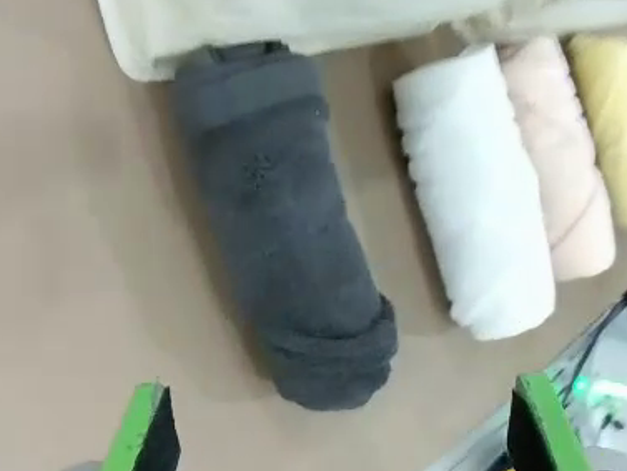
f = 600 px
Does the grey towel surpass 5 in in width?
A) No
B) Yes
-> A
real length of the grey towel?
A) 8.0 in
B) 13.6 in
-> A
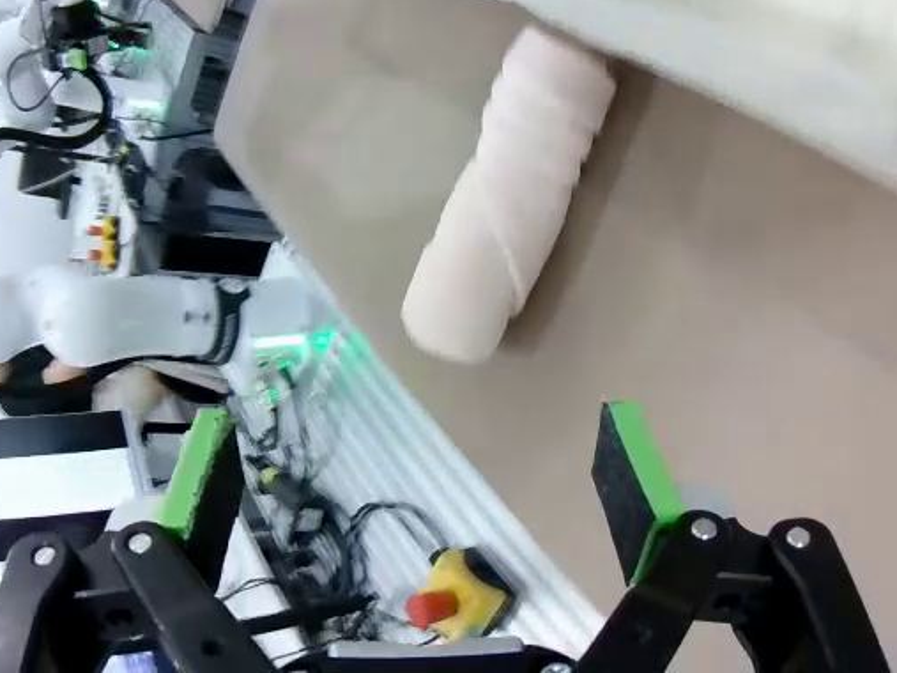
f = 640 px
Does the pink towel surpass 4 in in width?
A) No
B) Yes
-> A
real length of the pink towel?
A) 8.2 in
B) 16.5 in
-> A
